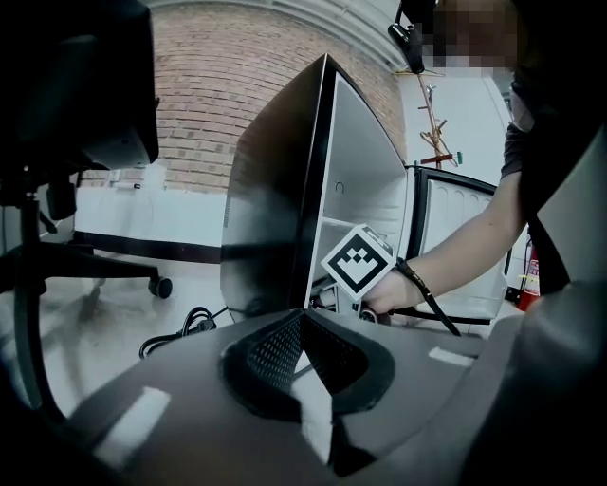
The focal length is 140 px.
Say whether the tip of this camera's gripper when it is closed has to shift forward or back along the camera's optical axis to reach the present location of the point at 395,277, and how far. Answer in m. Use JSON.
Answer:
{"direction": "forward", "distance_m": 0.067}

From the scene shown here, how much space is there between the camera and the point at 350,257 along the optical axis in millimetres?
166

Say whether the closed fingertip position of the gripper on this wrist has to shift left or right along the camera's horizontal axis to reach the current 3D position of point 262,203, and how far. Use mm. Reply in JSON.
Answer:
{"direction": "left", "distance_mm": 64}

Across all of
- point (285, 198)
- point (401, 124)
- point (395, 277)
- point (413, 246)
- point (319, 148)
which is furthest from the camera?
point (401, 124)

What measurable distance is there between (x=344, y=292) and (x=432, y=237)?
1.144ft

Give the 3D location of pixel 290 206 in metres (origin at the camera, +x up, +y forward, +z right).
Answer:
(0.035, 0.142, -0.013)

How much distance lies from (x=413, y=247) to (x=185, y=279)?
2.554ft

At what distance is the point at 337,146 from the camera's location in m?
0.303

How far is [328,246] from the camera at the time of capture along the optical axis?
0.472 meters

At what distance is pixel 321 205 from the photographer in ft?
0.413

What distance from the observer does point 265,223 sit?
17.7 cm

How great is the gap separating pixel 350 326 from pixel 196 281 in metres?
0.588

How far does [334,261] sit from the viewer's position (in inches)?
6.82

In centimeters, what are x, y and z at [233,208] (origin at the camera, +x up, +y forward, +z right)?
(7.0, 28.5, -14.9)

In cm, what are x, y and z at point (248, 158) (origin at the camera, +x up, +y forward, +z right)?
(15.9, 24.6, -10.8)

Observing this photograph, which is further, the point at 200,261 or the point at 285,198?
the point at 200,261

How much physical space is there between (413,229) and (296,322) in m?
0.413

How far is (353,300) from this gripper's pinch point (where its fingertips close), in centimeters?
7.3

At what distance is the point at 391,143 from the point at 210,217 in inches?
30.24

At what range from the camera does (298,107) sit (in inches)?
5.63

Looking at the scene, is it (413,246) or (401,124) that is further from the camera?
(401,124)

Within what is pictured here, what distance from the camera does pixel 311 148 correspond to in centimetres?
12.6

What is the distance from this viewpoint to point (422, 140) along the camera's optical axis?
1041mm

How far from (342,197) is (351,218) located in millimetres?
81

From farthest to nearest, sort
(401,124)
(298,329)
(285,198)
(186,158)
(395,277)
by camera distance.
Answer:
(401,124) > (186,158) > (395,277) > (285,198) > (298,329)

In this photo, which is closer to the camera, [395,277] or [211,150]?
[395,277]

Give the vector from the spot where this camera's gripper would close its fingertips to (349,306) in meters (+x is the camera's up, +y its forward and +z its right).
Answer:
(-0.029, 0.059, 0.050)
